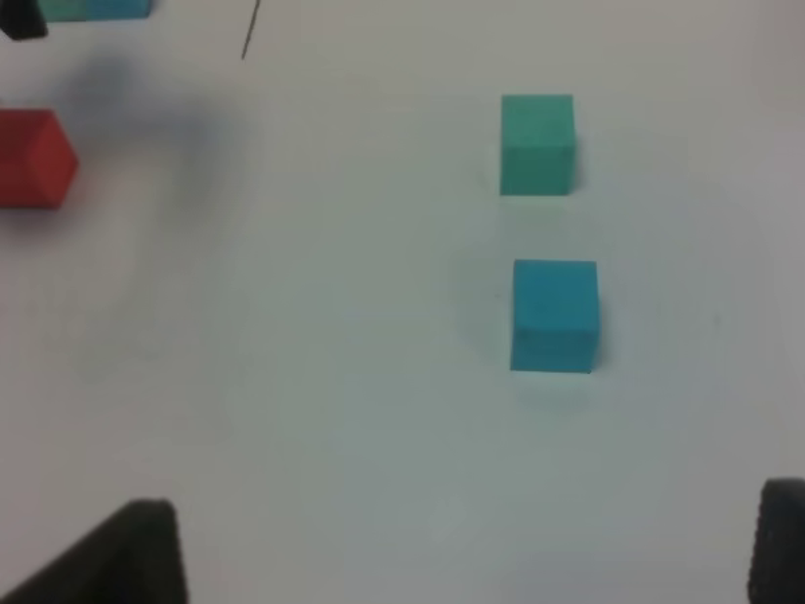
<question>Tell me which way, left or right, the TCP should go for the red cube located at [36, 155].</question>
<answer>left</answer>
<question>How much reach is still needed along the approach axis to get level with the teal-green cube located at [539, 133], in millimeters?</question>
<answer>353mm</answer>
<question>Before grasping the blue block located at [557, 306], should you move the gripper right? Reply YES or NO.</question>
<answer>YES</answer>
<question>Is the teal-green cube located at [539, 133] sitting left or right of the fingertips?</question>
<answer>right</answer>
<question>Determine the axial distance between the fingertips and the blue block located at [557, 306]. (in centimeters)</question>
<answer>25.4cm</answer>
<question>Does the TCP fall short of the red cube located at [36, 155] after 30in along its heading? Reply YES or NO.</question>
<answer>NO</answer>
